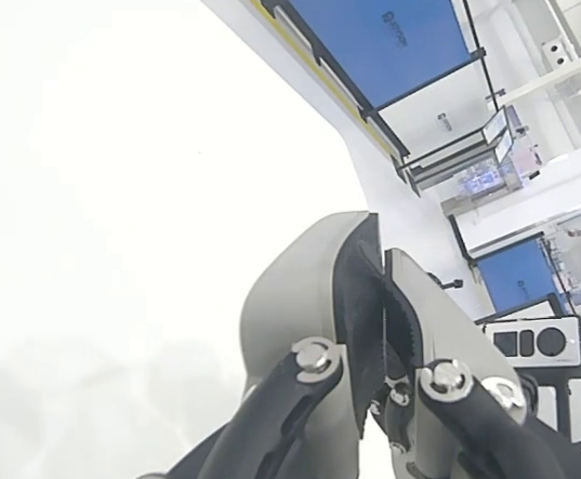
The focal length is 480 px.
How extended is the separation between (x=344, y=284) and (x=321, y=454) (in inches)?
1.35

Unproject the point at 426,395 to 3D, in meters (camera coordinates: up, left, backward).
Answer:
(-0.027, -0.025, -0.082)

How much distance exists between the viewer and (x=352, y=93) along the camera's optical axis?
8.538ft

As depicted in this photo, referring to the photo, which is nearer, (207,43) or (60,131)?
(60,131)

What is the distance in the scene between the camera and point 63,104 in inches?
11.98

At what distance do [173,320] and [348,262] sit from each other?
225 mm

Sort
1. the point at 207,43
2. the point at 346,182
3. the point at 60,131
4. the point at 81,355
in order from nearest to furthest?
the point at 81,355 → the point at 60,131 → the point at 207,43 → the point at 346,182

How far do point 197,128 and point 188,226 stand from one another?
10.1 cm

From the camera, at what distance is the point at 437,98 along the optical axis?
271.0 cm

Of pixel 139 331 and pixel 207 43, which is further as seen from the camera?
pixel 207 43

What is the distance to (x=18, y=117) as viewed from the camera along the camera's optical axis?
0.275 metres

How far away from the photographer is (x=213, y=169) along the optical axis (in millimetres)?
415

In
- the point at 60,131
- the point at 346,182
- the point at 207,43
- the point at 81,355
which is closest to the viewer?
the point at 81,355

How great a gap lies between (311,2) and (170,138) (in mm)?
2016

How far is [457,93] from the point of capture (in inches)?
106.43

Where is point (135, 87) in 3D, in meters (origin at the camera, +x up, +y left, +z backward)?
(0.109, 0.104, -0.368)

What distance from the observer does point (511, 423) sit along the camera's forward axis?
0.241 ft

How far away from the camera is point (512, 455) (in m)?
0.069

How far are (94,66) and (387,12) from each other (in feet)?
7.157

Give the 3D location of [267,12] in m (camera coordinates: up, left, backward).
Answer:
(1.002, 0.071, -2.150)

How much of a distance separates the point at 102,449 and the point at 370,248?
191 mm

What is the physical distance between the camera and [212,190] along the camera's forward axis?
404 millimetres
